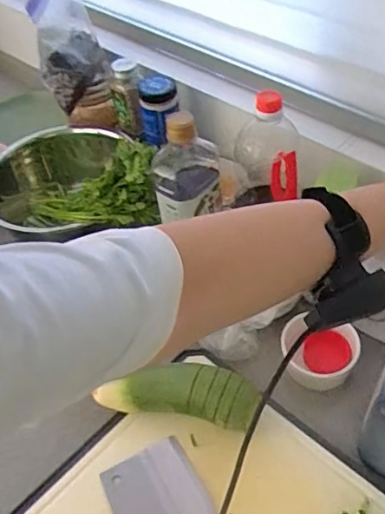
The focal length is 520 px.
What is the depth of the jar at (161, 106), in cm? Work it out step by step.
Opposite edges: (152, 75), (161, 147)
Physical span ≈ 11.4 cm
Apparent span = sqrt((161 - 152)^2 + (147 - 75)^2) = 73 px
Distance from the camera = focal length * physical span / apparent span = 520 * 11.4 / 73 = 81.2 cm
